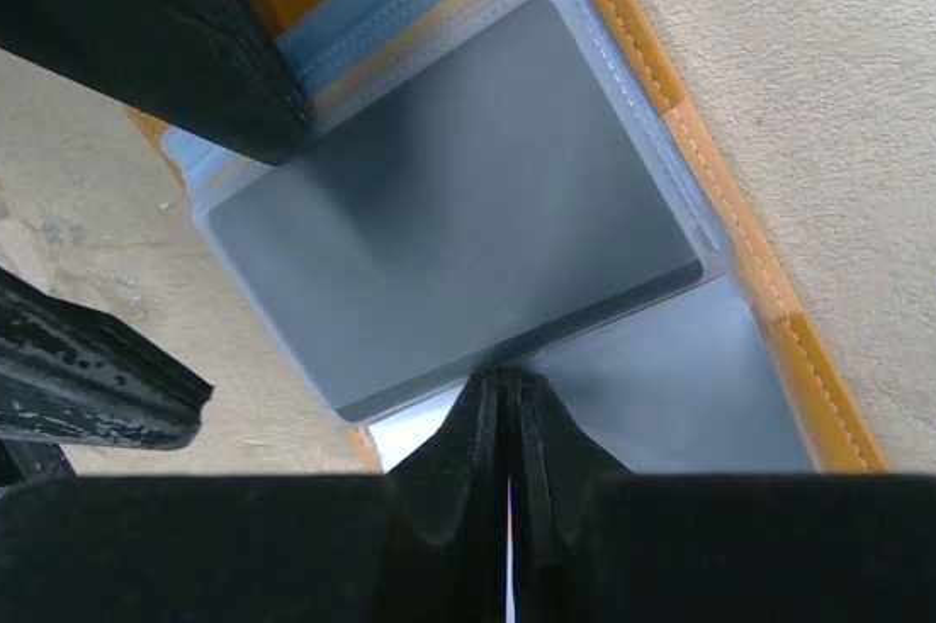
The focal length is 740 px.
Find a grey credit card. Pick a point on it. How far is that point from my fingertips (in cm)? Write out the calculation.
Where the fingertips would meet: pixel (509, 405), depth ≈ 14.6 cm
Grey credit card: pixel (464, 231), depth ≈ 13.6 cm
Forward = object depth − fingertip depth = 13.6 − 14.6 = -1.0 cm
Right of the fingertips ≈ -0.8 cm
Down from the fingertips ≈ -3.4 cm
Distance = √(forward² + right² + down²) = √((-1.0)² + (-0.8)² + (-3.4)²) = 3.6 cm
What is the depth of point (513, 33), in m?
0.123
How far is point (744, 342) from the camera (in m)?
0.132
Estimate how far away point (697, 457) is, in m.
0.141
